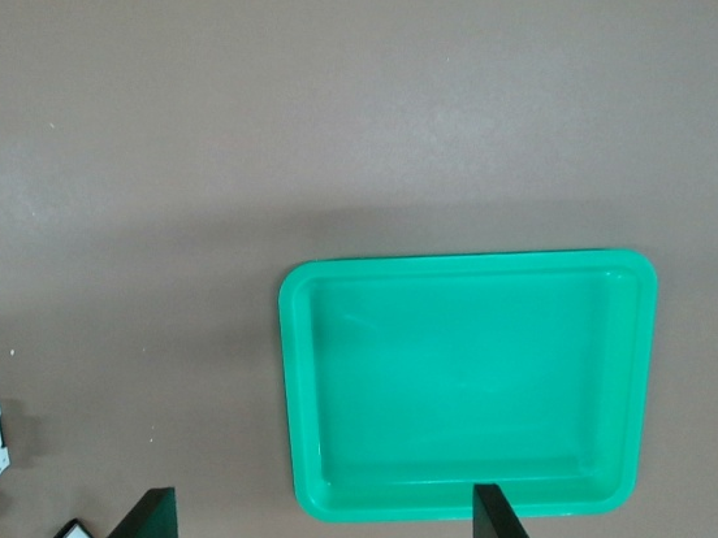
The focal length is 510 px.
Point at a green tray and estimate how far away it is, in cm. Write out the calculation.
Position in the image: (449, 373)
Endpoints: (287, 393), (645, 379)
Span in the image = sqrt((645 - 287)^2 + (393 - 379)^2) = 358 px
Physical span ≈ 33.1 cm
Depth = focal length * physical span / span in the image = 510 * 33.1 / 358 = 47.2 cm
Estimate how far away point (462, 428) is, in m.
0.503
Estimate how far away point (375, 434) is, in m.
0.506
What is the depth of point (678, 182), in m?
0.438
